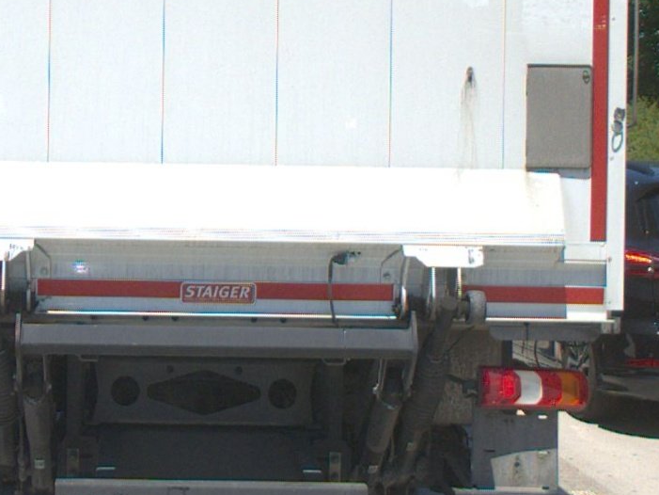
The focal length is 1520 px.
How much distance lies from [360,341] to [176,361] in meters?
2.04

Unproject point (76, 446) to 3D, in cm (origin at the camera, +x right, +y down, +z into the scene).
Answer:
(-84, 63, 503)

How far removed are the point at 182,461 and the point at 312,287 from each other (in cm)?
92

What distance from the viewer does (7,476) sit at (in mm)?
5046

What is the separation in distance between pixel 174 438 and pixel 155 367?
29 cm

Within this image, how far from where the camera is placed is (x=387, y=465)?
5000 millimetres

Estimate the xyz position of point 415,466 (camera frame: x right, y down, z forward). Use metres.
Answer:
(0.28, 0.69, 5.18)

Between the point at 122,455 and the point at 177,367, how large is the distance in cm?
34

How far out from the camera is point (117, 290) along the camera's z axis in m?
4.64

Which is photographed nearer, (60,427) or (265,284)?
(265,284)

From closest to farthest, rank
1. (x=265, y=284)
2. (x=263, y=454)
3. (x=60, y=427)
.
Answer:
1. (x=265, y=284)
2. (x=60, y=427)
3. (x=263, y=454)

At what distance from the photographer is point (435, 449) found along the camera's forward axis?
5243mm

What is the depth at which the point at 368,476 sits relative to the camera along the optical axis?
4.92 meters

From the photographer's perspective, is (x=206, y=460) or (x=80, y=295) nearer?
(x=80, y=295)

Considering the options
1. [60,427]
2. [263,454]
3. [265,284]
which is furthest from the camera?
[263,454]

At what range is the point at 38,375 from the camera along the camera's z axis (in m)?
6.81

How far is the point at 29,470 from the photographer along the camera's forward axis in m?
5.04

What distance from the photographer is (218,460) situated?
17.2ft

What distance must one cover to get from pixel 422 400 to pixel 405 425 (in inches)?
31.7

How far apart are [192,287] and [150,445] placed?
2.68ft

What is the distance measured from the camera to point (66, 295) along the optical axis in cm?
458

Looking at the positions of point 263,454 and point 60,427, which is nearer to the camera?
point 60,427

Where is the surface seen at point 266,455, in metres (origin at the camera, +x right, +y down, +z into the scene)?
(-0.21, 0.65, 5.05)
